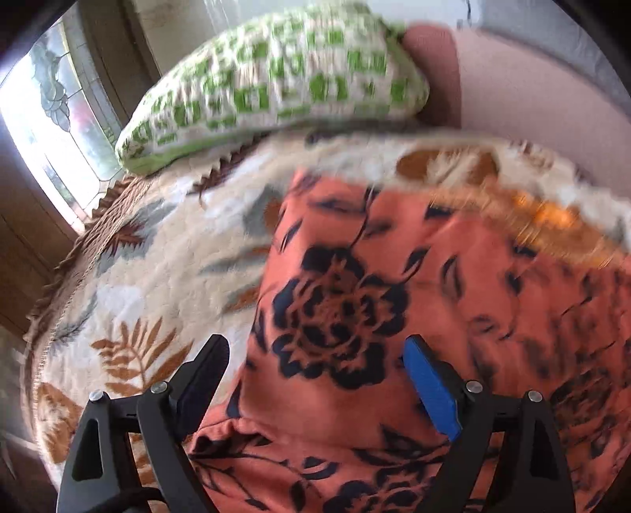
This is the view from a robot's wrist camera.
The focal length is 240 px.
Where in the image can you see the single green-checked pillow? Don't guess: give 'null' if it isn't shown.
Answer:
(x=276, y=79)
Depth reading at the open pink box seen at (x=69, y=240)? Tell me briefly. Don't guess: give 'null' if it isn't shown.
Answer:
null
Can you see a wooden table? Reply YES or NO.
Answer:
NO
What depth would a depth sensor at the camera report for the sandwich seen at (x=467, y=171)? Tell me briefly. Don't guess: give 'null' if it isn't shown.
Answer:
null
